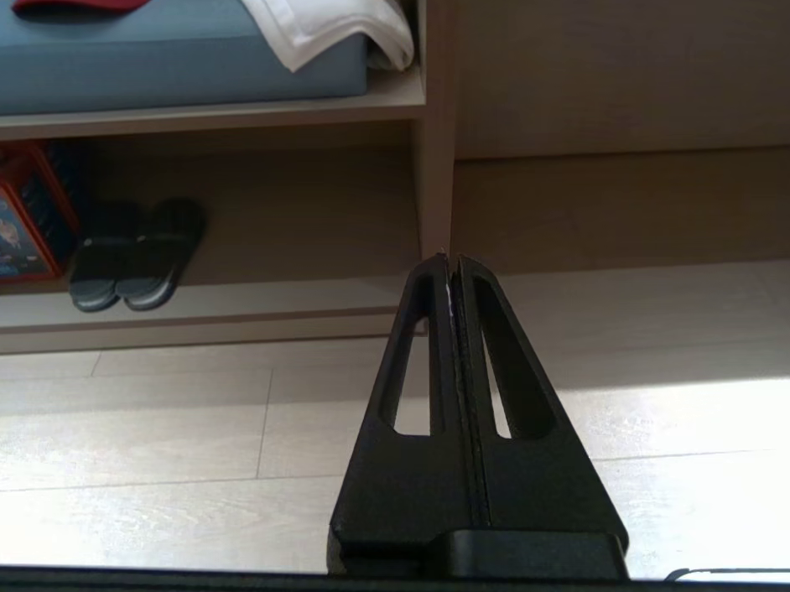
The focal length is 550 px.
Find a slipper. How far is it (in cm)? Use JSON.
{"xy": [171, 234], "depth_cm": 99.2}
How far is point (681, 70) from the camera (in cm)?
117.0
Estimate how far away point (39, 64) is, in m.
0.621
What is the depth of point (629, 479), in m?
0.768
